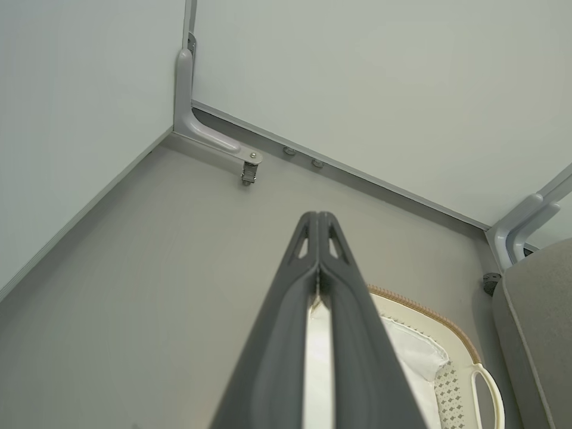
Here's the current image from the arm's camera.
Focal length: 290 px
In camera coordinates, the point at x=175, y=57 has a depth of 22in.
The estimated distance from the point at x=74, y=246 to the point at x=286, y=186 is 19in.
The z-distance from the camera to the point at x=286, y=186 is 31in.
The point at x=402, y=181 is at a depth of 31in.
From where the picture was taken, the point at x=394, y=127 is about 27in away.
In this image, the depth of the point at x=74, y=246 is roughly 21in.
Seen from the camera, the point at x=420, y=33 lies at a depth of 22in.
